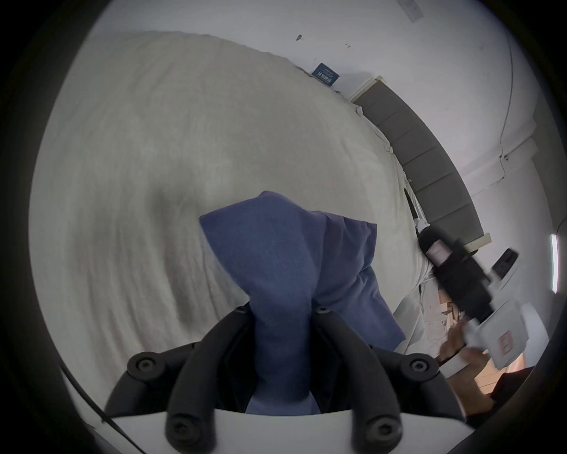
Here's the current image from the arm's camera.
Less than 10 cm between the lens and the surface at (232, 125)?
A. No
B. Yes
A

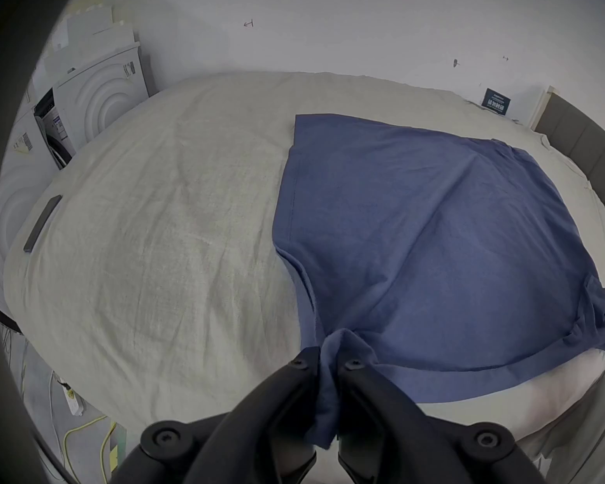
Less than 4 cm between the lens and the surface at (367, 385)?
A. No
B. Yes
A

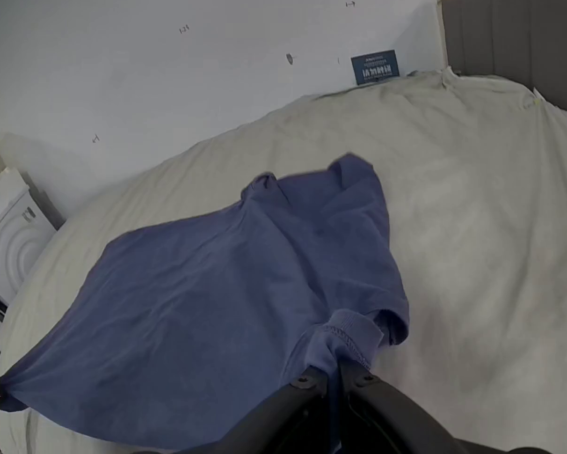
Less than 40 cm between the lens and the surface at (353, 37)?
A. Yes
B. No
B

